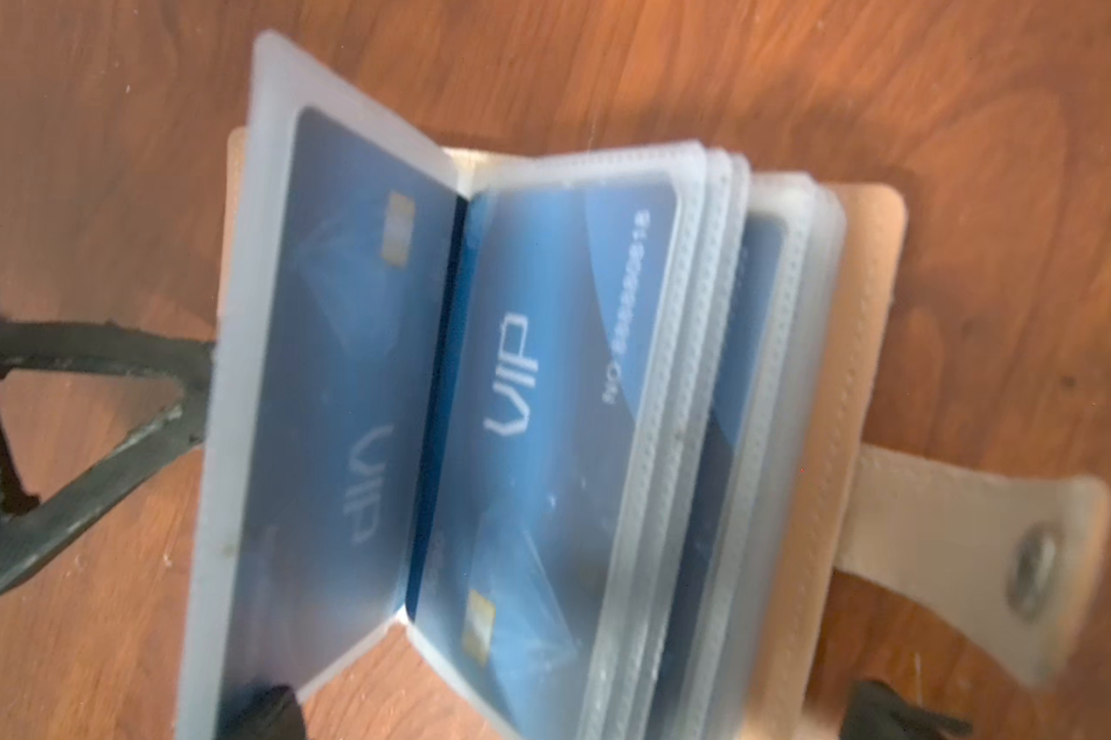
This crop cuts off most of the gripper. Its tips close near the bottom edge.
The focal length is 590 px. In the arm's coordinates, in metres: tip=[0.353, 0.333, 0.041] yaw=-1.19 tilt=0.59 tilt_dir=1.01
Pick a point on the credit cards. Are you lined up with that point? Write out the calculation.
Credit cards: at (566, 377)
Going straight down, the gripper lands at: (583, 719)
Offset right in the picture ≈ -0.003 m
Offset up in the picture ≈ 0.052 m
Picture right, in the arm's axes = (cos(yaw), sin(yaw)) = (cos(-1.19), sin(-1.19)) = (0.372, -0.928)
Picture up, in the arm's axes = (-sin(yaw), cos(yaw)) = (0.928, 0.372)
Move = offset right × picture right + offset up × picture up = -0.003 × (0.372, -0.928) + 0.052 × (0.928, 0.372) = (0.047, 0.022) m
Target = tip + move = (0.353, 0.333) + (0.047, 0.022) = (0.400, 0.355) m
Distance to move = √(0.047² + 0.022²) = 0.052 m
Lined up (within 0.02 m)? 0.052 ≥ 0.02, so no
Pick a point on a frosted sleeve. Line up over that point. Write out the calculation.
Frosted sleeve: at (237, 304)
Going straight down, the gripper lands at: (583, 719)
Offset right in the picture ≈ -0.031 m
Offset up in the picture ≈ 0.060 m
Picture right, in the arm's axes = (cos(yaw), sin(yaw)) = (cos(-1.19), sin(-1.19)) = (0.372, -0.928)
Picture up, in the arm's axes = (-sin(yaw), cos(yaw)) = (0.928, 0.372)
Move = offset right × picture right + offset up × picture up = -0.031 × (0.372, -0.928) + 0.060 × (0.928, 0.372) = (0.044, 0.051) m
Target = tip + move = (0.353, 0.333) + (0.044, 0.051) = (0.397, 0.384) m
Distance to move = √(0.044² + 0.051²) = 0.067 m
Lined up before moving (within 0.02 m)? 0.067 ≥ 0.02, so no
